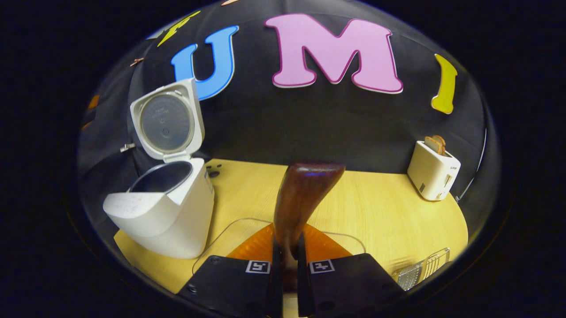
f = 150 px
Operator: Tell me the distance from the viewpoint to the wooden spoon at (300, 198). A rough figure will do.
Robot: around 8 cm
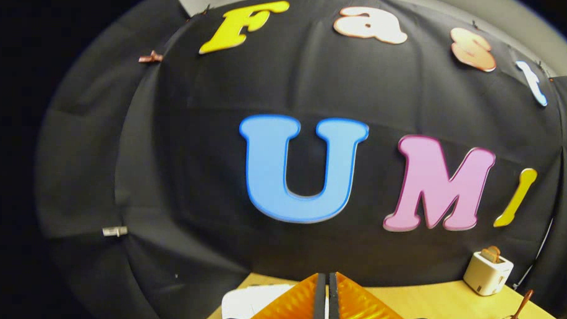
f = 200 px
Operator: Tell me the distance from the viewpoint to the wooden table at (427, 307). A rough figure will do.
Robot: around 33 cm
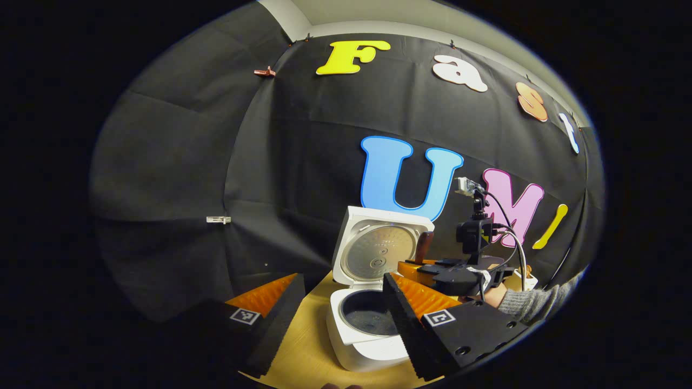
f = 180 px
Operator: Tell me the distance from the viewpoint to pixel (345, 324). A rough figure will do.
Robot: around 27 cm
